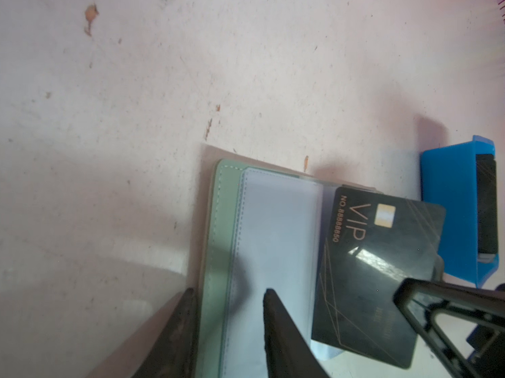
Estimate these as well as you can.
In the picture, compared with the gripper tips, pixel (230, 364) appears lower.
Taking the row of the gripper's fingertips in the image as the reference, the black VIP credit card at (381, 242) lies above it.
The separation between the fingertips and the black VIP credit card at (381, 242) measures 0.088m.
